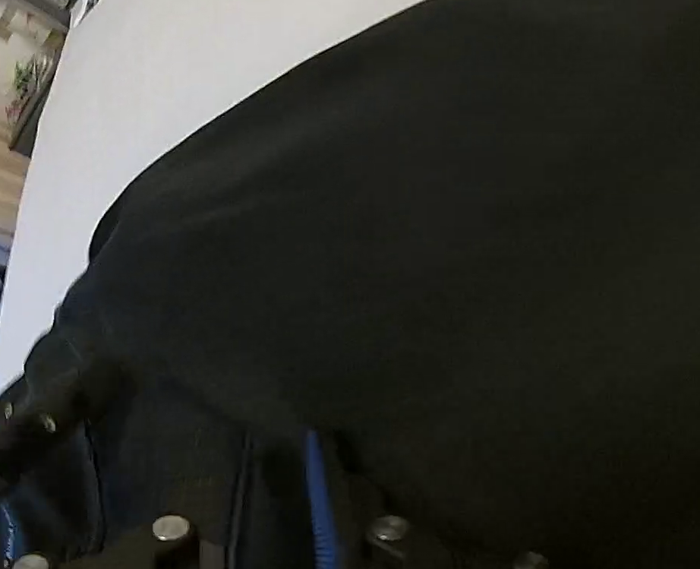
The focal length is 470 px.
### If you measured from the camera, would point (34, 36) or point (550, 257) be closer?
A) point (34, 36)
B) point (550, 257)
B

### What's the camera's distance to point (417, 117)?
A) 0.349 m
B) 0.147 m
C) 0.226 m
B

### Camera-to-point (187, 58) range?
A) 0.323 m
B) 1.019 m
C) 0.182 m
D) 0.574 m
A

### At what distance from the camera does point (209, 64) appear?
A) 0.289 m
B) 0.534 m
A

### Point (591, 294) — depth?
A) 0.054 m
B) 0.105 m
B

### What depth does the camera see point (495, 536) at?
A) 0.049 m
B) 0.096 m
C) 0.024 m
B

